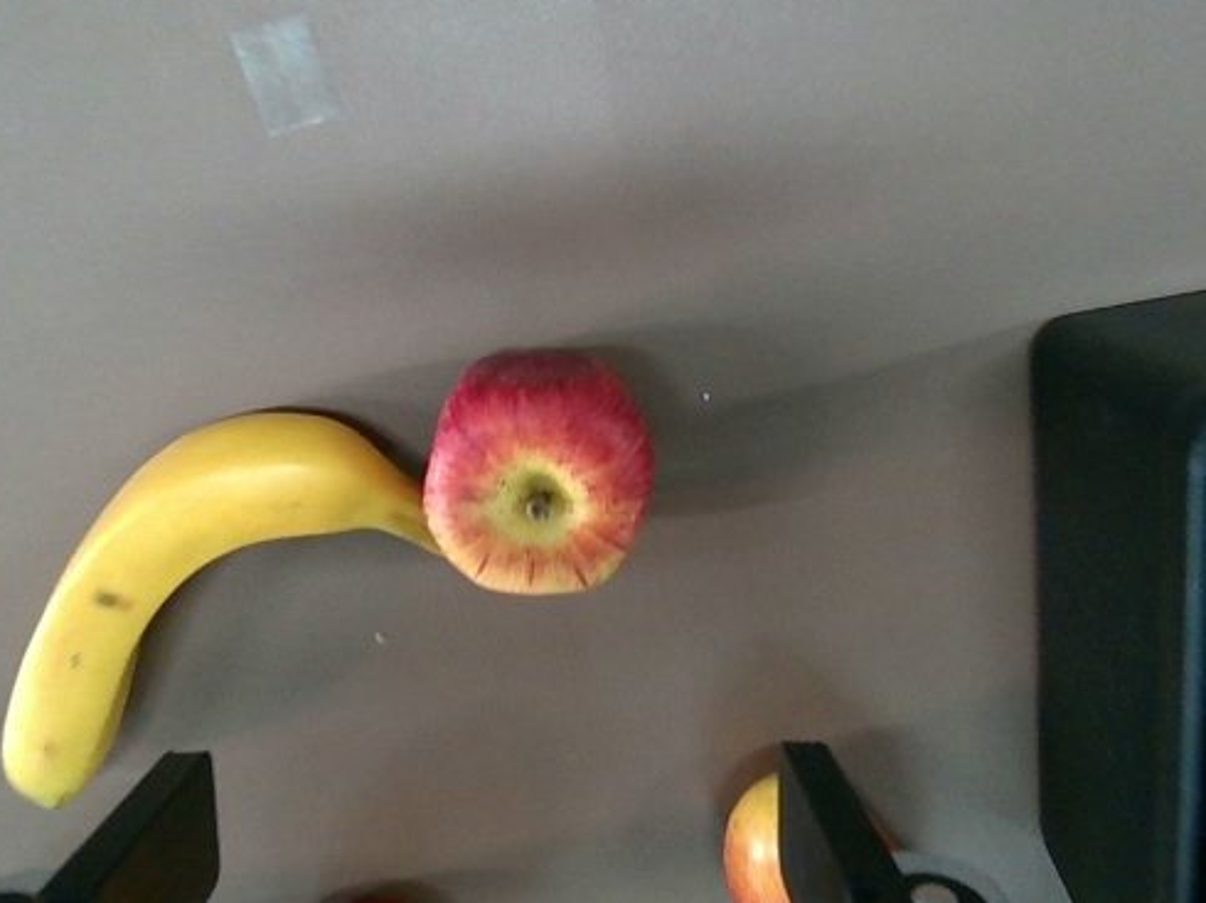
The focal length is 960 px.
If this image had been mistakenly mirrored left-to-right, on which side of the apple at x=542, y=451 would the banana appear, right or left?
right
Always grabbing the rightmost remaining item in view, which of the apple or the banana gets picked second?
the banana
